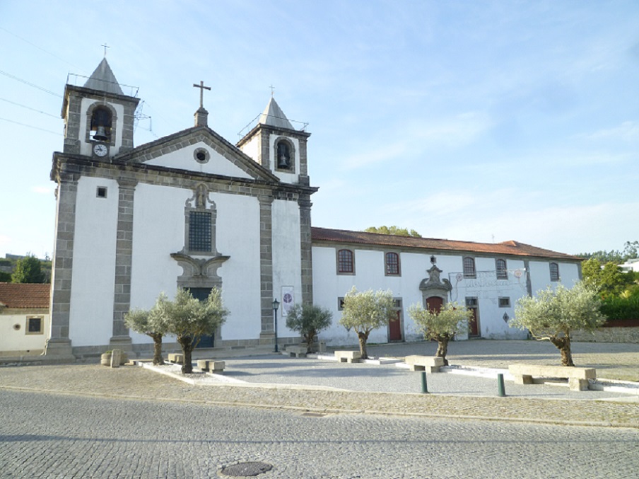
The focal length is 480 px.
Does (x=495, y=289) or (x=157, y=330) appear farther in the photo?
(x=495, y=289)

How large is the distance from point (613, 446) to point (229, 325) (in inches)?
678

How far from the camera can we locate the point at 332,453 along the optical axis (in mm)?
6129

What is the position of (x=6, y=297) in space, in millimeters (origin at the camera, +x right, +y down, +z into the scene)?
(-15610, 2886, 23766)

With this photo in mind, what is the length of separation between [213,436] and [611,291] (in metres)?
46.5

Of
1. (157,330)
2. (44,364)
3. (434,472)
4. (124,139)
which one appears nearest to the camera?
(434,472)

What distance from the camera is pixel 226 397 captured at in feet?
34.5

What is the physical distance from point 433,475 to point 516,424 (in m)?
3.09

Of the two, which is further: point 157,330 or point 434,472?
point 157,330

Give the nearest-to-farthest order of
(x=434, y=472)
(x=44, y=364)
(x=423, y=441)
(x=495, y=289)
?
(x=434, y=472) → (x=423, y=441) → (x=44, y=364) → (x=495, y=289)

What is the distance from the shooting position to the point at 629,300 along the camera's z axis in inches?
1080

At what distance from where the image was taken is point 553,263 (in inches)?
1355

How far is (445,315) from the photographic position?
15461 mm

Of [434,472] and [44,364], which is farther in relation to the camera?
[44,364]

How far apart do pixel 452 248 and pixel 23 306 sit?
947 inches

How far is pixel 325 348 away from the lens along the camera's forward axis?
886 inches

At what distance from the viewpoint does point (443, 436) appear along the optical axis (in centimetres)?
698

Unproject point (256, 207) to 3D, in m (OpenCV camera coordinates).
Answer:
(-3.06, -1.56, 23.38)

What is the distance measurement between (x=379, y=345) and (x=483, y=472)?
20.4m

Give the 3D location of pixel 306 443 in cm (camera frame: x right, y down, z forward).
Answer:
(-18, 285, 668)

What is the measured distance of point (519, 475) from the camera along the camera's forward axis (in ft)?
17.3

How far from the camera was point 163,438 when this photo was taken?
23.0 feet

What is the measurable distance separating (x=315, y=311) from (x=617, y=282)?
36039 millimetres
